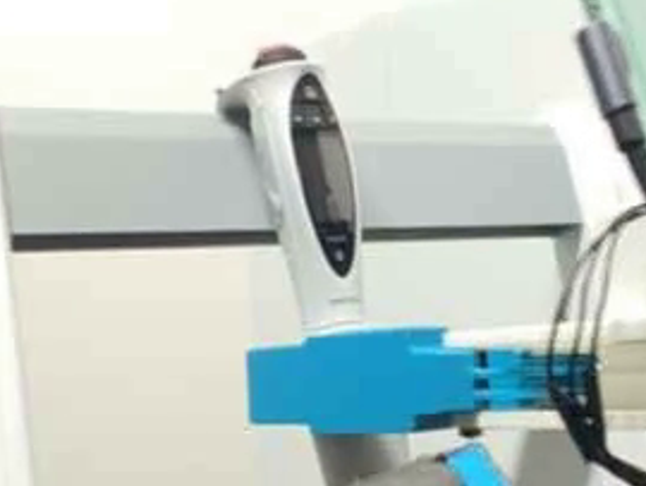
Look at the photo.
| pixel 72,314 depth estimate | 114.2 cm |
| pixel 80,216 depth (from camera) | 38.5 cm |
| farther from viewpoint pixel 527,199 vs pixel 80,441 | pixel 80,441 |
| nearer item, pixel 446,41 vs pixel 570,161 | pixel 570,161 |
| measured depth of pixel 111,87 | 118.2 cm |
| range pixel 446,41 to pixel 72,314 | 68.0 cm |
